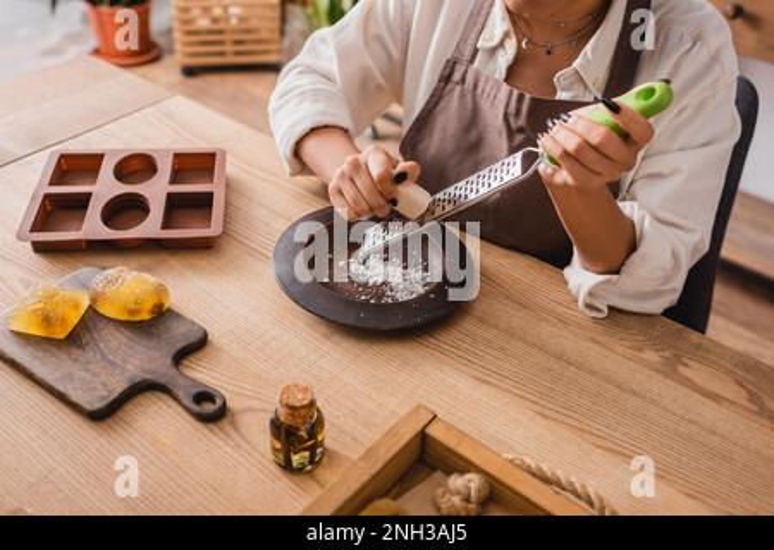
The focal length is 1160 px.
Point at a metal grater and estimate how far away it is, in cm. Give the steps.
Position in the image: (456, 198)
Edges: (356, 253), (542, 153)
Apparent size = √((542 − 356)² + (253 − 153)²) = 211 px
Real size ≈ 20.8 cm
Distance from the camera = focal length × real size ÷ apparent size = 1160 × 20.8 ÷ 211 = 114.4 cm
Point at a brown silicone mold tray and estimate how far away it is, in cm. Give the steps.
Position in the image: (128, 200)
Edges: (28, 208), (224, 191)
Apparent size = √((224 − 28)² + (208 − 191)²) = 197 px
Real size ≈ 21.1 cm
Distance from the camera = focal length × real size ÷ apparent size = 1160 × 21.1 ÷ 197 = 124.2 cm
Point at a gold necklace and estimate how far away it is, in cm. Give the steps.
Position in the image: (556, 43)
Edges: (522, 42), (595, 24)
Apparent size = √((595 − 522)² + (42 − 24)²) = 75 px
Real size ≈ 8.4 cm
Distance from the camera = focal length × real size ÷ apparent size = 1160 × 8.4 ÷ 75 = 129.9 cm
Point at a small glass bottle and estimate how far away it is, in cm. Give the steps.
Position in the image: (298, 430)
Edges: (296, 384), (298, 470)
Apparent size = √((298 − 296)² + (470 − 384)²) = 86 px
Real size ≈ 7.1 cm
Distance from the camera = focal length × real size ÷ apparent size = 1160 × 7.1 ÷ 86 = 95.8 cm
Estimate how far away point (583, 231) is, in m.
1.155
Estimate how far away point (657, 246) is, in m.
1.160
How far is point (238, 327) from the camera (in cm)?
111.8
